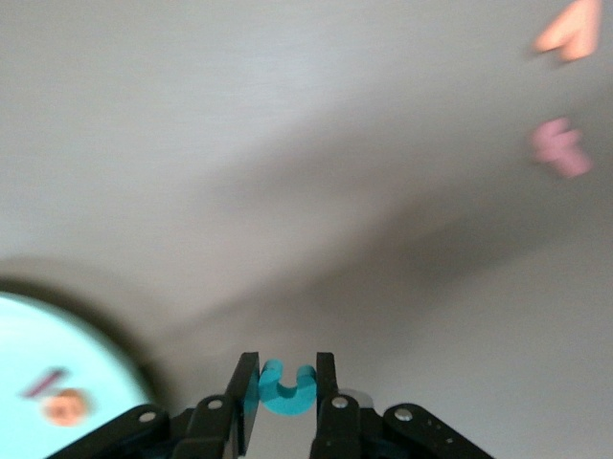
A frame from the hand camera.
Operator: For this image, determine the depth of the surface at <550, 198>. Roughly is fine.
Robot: approx. 20 cm
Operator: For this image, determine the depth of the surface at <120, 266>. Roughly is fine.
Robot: approx. 22 cm
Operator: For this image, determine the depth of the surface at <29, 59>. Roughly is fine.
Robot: approx. 19 cm
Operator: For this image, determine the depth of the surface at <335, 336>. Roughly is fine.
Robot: approx. 23 cm
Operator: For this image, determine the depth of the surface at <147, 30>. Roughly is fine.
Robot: approx. 18 cm
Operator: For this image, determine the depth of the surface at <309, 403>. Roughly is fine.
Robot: approx. 14 cm
